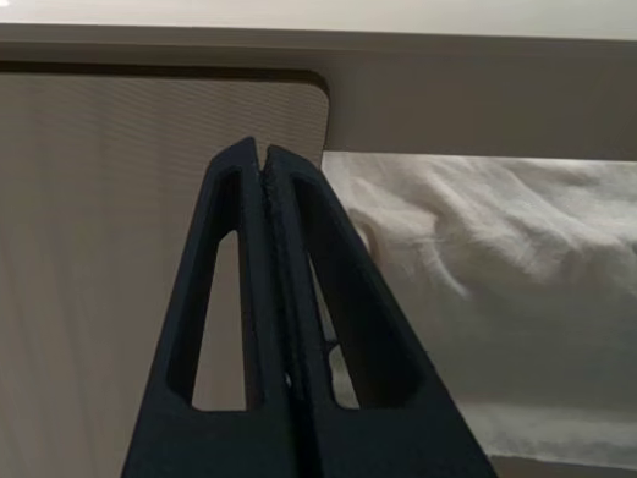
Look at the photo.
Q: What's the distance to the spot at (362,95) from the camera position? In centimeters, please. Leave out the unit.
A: 54.4
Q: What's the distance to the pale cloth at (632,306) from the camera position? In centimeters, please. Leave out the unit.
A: 88.3
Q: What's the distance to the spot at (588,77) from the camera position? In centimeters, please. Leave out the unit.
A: 54.1
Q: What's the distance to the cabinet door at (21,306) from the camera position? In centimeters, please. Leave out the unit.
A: 66.7
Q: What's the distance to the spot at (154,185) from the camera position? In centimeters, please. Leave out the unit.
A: 57.6
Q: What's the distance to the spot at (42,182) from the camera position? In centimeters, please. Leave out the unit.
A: 56.5
